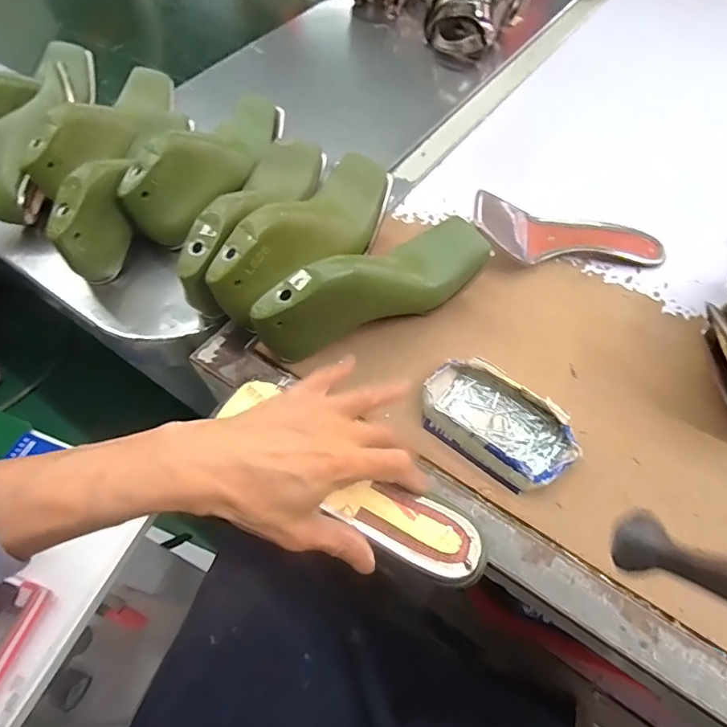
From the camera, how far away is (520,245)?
51.1 centimetres

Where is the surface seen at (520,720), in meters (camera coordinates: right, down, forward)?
(0.163, 0.369, 0.492)

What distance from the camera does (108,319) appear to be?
1.747 ft

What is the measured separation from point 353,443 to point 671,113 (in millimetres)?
716

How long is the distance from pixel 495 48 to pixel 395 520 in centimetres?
78.3

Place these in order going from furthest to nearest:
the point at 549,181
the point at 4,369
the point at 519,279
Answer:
the point at 4,369
the point at 549,181
the point at 519,279

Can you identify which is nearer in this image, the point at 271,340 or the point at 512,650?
the point at 271,340

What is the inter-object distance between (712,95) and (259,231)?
0.726m

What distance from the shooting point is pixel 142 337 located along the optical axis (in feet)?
1.676

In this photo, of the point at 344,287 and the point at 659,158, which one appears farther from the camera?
the point at 659,158

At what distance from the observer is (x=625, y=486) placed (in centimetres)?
38.9

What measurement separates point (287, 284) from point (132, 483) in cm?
20.6

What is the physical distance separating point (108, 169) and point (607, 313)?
53.6 centimetres

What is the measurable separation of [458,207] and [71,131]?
0.447 metres

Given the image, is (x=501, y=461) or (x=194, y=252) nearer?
(x=501, y=461)

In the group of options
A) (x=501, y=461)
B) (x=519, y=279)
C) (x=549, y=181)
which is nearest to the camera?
(x=501, y=461)

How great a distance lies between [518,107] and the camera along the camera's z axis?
66.8 cm

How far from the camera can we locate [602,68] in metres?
0.720

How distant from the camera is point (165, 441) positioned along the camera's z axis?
27.2 cm

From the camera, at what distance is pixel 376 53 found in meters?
0.918

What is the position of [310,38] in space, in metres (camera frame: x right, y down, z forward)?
(-0.094, -0.590, 0.881)

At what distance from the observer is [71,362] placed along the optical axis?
1.286m

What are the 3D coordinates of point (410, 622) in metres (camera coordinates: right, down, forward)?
(0.054, 0.290, 0.538)
